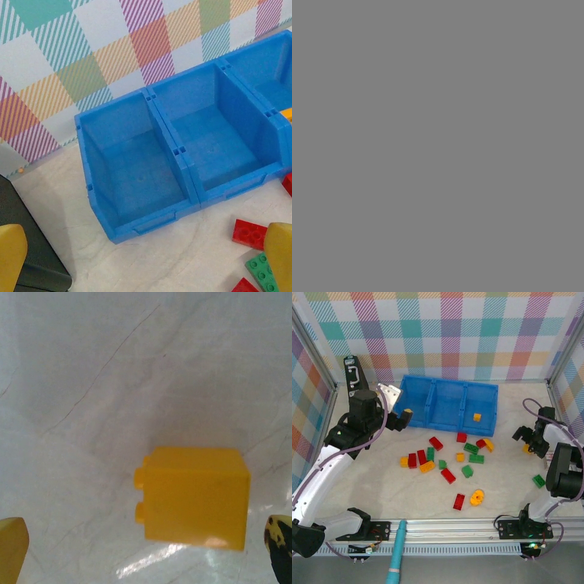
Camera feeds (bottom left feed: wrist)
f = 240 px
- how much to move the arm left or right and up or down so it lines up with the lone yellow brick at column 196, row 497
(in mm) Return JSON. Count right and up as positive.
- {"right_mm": 19, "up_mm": 14}
